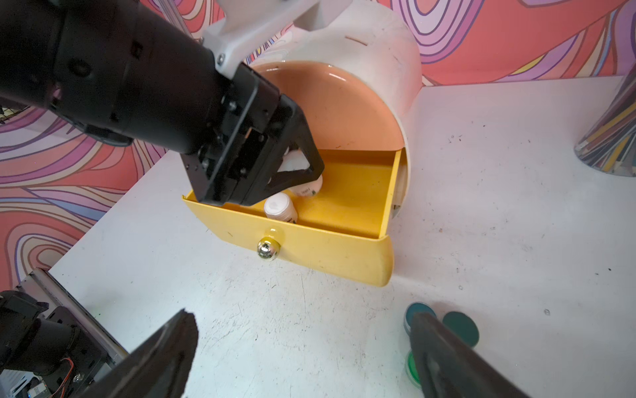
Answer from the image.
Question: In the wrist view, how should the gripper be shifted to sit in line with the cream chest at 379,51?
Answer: The in-plane displacement between the gripper axis and the cream chest at 379,51 amounts to 6.4 centimeters right and 10.9 centimeters up.

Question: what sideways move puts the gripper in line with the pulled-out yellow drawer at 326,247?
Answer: The lateral move that lines the hand up with the pulled-out yellow drawer at 326,247 is 1.5 centimeters right.

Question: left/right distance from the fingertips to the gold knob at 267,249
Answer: The arm's lateral step to align the jaws with the gold knob at 267,249 is 4.0 centimeters left.

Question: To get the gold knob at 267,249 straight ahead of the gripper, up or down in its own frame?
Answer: In the end effector's frame, the vertical direction toward the gold knob at 267,249 is down.

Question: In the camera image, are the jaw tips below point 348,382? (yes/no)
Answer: No.

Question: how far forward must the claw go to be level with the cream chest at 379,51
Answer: To be level with the cream chest at 379,51, the gripper must still advance 17.8 centimeters.

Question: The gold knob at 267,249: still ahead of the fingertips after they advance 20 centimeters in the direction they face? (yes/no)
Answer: no

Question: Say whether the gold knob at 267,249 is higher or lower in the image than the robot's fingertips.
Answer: The gold knob at 267,249 is higher in the image.

